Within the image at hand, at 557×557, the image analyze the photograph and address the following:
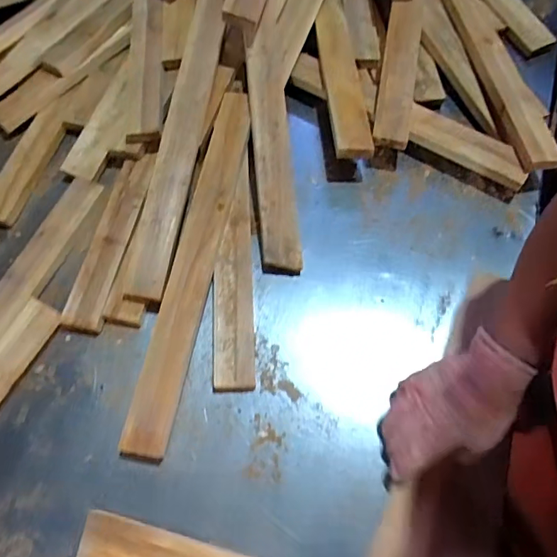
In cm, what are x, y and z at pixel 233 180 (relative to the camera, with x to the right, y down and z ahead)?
(-6.5, -14.2, 67.9)

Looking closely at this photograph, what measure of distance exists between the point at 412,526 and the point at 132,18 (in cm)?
83.6

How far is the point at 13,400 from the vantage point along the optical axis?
0.580 metres

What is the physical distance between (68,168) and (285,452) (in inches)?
20.12

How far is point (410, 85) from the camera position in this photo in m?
0.734

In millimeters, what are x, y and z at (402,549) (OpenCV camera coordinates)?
(127, 276, 479)

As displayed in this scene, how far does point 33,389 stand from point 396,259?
507mm

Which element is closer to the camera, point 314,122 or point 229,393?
point 229,393

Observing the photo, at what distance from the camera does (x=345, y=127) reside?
683 millimetres

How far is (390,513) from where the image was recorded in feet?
1.660

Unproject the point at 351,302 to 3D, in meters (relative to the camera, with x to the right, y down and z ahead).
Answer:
(0.098, 0.032, 0.628)

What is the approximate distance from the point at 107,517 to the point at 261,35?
677 mm

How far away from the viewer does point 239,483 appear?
537 mm

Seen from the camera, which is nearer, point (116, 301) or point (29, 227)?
point (116, 301)

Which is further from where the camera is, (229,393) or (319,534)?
(229,393)

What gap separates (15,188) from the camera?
0.704m

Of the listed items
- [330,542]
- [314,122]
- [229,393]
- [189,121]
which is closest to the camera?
[330,542]

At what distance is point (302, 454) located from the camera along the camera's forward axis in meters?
0.548

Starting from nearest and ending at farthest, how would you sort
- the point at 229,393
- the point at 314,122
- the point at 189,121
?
1. the point at 229,393
2. the point at 189,121
3. the point at 314,122

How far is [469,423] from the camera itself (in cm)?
47.3

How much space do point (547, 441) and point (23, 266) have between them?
709mm

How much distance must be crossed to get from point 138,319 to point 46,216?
241 mm

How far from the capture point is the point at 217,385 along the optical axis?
0.563m
